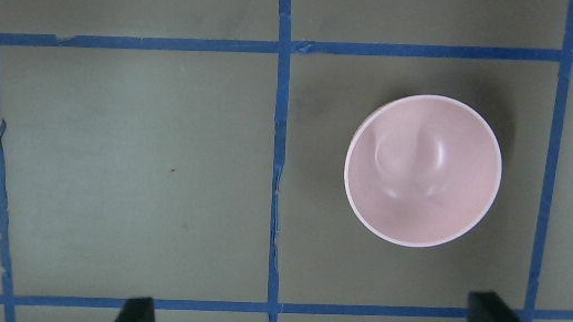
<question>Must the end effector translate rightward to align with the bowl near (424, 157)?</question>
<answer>Yep.</answer>
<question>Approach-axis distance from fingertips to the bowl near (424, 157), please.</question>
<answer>Roughly 291 millimetres.</answer>
